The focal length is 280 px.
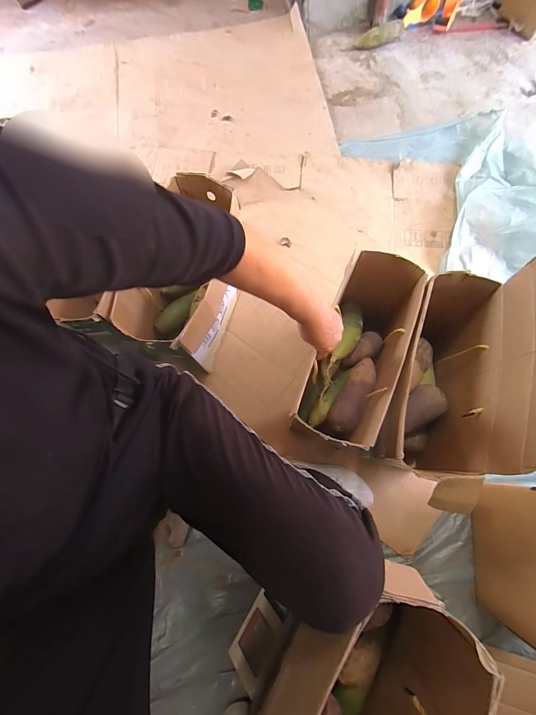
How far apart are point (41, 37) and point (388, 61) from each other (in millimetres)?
1643

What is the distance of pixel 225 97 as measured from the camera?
1225mm

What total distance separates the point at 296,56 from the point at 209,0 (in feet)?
2.13

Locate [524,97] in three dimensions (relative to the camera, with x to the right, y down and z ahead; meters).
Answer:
(0.987, -0.983, 1.126)

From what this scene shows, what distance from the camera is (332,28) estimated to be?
1336mm

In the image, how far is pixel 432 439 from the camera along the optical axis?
606mm

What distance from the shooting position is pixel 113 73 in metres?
1.35

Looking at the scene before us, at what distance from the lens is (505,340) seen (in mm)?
483

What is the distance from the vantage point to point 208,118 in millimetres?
1163

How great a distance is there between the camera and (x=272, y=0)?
4.946 feet

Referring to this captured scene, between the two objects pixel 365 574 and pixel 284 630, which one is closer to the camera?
pixel 365 574

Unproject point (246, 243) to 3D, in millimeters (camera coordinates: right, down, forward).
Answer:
(-22, -118, 311)

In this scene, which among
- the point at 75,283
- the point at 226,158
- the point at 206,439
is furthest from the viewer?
the point at 226,158

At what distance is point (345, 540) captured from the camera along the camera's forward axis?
0.871 ft

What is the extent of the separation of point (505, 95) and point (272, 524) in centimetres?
173.5

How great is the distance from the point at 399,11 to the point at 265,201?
44.85 inches

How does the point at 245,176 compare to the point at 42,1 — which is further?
the point at 42,1

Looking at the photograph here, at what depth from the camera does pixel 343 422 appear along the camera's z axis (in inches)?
22.13

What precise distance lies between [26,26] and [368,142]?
1847 mm

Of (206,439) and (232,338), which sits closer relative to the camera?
(206,439)

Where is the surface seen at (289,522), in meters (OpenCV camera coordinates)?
(0.024, 0.182, 0.291)

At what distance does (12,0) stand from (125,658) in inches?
106.98

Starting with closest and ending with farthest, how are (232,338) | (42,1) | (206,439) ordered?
(206,439) < (232,338) < (42,1)
